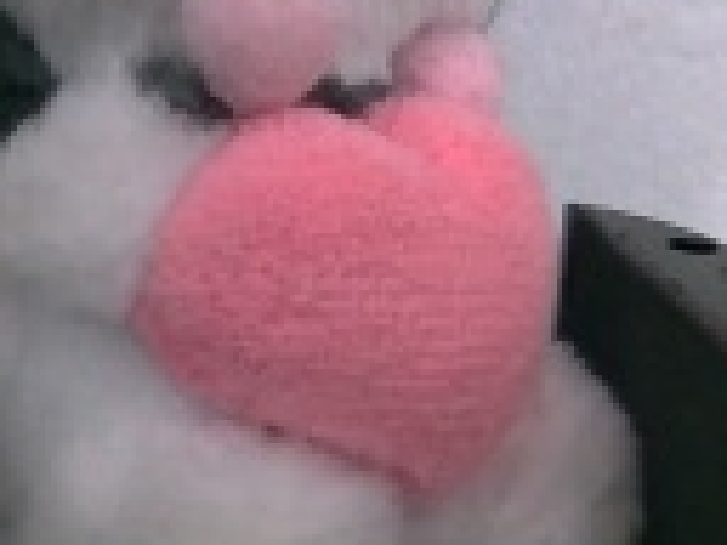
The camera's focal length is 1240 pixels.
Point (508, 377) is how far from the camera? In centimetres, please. Approx. 7.1 cm
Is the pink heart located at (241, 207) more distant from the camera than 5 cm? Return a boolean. True
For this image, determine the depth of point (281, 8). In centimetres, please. Approx. 7.4 cm
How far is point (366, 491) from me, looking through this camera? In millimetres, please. Approx. 76 mm
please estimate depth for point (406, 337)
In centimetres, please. Approx. 7.3 cm
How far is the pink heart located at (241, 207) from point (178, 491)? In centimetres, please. Approx. 1.7 cm
